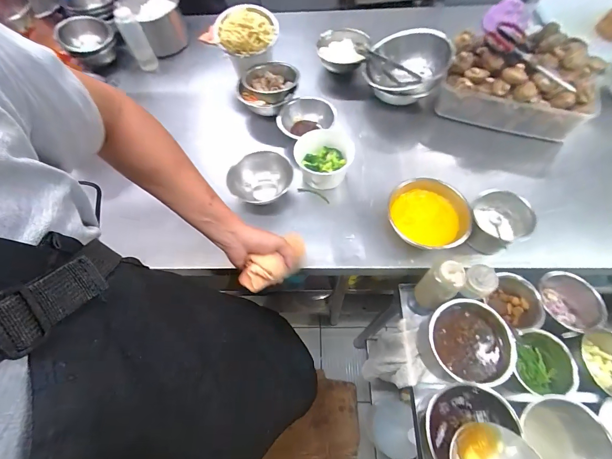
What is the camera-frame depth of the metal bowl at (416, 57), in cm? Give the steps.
Edges: (363, 65), (450, 65)
Physical size parallel to the image plane ≈ 24.0 cm
Apparent size = 450 − 363 = 87 px
Focal length ≈ 310 px
Depth = focal length × physical size / apparent size = 310 × 24.0 / 87 = 85.5 cm
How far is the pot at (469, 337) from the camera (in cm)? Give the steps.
Edges: (421, 348), (516, 348)
Physical size parallel to the image plane ≈ 19.1 cm
Apparent size = 516 − 421 = 95 px
Depth = focal length × physical size / apparent size = 310 × 19.1 / 95 = 62.3 cm
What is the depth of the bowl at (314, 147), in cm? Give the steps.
Edges: (293, 155), (354, 155)
Physical size parallel to the image plane ≈ 15.5 cm
Apparent size = 354 − 293 = 61 px
Depth = focal length × physical size / apparent size = 310 × 15.5 / 61 = 78.8 cm
